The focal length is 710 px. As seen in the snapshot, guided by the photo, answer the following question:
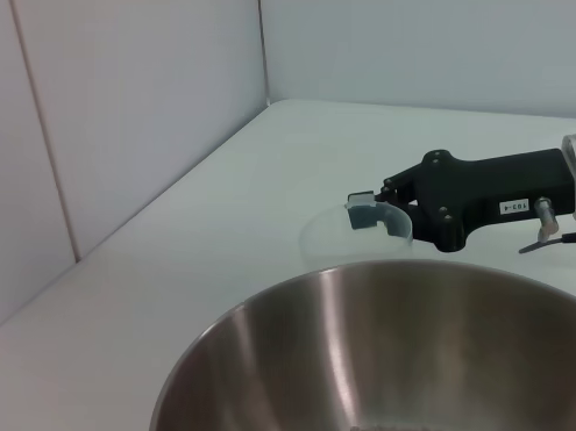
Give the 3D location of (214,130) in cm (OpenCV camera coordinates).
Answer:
(-7.9, -9.1, 76.4)

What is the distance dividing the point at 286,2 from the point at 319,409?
0.557m

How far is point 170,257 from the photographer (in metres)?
0.578

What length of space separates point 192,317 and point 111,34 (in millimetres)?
243

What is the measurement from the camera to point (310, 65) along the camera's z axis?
849 millimetres

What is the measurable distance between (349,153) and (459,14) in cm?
19.7

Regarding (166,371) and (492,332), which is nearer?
(492,332)

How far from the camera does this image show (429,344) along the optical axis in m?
0.398

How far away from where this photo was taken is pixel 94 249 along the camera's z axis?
1.960 feet

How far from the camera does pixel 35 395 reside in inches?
17.58

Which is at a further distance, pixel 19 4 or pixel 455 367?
pixel 19 4

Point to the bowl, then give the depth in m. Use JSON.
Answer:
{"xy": [411, 372], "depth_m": 0.399}

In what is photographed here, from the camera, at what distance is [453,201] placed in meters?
0.441

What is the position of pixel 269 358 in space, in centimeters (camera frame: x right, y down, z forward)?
(-1.0, 7.6, 37.7)

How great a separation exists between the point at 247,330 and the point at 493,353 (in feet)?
0.441

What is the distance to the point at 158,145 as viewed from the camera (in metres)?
0.665

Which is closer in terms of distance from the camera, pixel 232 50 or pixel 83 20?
pixel 83 20

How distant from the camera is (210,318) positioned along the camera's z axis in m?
0.502
